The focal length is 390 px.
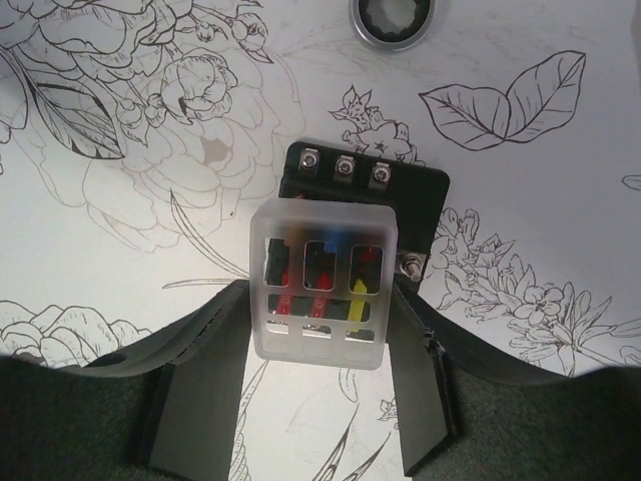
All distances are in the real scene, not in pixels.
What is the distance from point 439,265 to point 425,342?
0.311ft

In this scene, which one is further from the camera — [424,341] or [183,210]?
[183,210]

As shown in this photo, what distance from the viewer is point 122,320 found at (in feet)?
0.65

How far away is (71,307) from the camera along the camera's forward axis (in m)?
0.20

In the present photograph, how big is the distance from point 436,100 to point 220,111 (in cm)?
9.0

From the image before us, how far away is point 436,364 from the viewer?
88 millimetres

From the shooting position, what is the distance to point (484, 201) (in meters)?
0.17

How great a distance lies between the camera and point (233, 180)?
17.5 cm

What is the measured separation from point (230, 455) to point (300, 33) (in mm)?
153

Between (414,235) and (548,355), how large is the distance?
0.321ft

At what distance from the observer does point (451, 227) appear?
17.9 cm

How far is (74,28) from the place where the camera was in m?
0.16

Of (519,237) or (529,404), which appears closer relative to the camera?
(529,404)

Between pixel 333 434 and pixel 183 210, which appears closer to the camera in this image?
pixel 183 210

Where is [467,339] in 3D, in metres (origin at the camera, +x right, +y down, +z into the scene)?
(0.034, 0.023, 0.092)

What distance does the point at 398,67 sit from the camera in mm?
159

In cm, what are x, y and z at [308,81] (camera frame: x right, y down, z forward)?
(-0.6, -6.6, 16.2)

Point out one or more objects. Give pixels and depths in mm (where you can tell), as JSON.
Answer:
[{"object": "metal ring", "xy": [394, 20]}, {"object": "fuse box", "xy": [426, 195], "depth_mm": 168}, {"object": "flower-print table", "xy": [119, 230], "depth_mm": 184}, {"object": "clear cover", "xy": [321, 226]}]
